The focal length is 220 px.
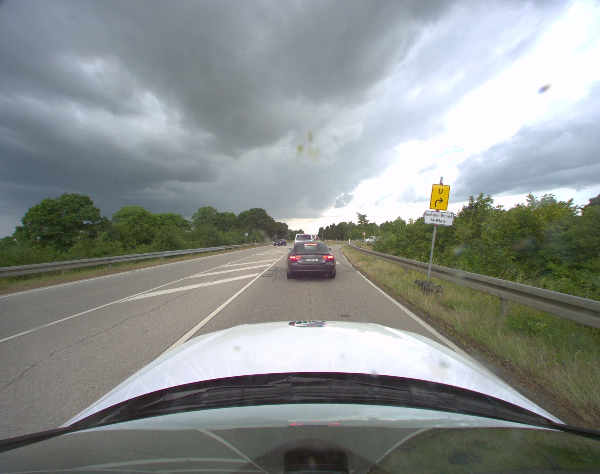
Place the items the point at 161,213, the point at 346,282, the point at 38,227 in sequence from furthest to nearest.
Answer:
1. the point at 161,213
2. the point at 38,227
3. the point at 346,282

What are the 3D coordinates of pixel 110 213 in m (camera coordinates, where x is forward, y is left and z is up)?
(42.41, 36.52, 4.07)

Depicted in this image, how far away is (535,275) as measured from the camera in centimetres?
1208

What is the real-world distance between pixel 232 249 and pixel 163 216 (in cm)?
3782

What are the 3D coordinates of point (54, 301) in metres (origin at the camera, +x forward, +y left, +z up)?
(5.78, 6.41, -1.67)

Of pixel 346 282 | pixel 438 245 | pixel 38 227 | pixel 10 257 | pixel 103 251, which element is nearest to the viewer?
pixel 346 282

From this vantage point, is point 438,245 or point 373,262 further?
point 438,245

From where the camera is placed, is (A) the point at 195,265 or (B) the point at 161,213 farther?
(B) the point at 161,213

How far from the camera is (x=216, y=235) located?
3017 centimetres

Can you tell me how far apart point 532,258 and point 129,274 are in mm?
21520

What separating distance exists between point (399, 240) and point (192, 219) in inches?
2700

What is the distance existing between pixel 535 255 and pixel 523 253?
3074 mm

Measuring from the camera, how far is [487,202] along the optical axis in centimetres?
1892

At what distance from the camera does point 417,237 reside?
92.6 feet

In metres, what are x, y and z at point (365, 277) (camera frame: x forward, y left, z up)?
(8.49, -2.32, -1.55)

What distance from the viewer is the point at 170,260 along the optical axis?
15.1 metres

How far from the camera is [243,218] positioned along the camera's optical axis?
78111mm

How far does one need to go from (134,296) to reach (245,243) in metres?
34.1

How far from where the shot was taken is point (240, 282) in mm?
7759

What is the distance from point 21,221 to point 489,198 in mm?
53334

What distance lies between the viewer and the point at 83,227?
106ft

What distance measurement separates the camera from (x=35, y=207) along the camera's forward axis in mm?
30238

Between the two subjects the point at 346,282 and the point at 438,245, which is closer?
the point at 346,282
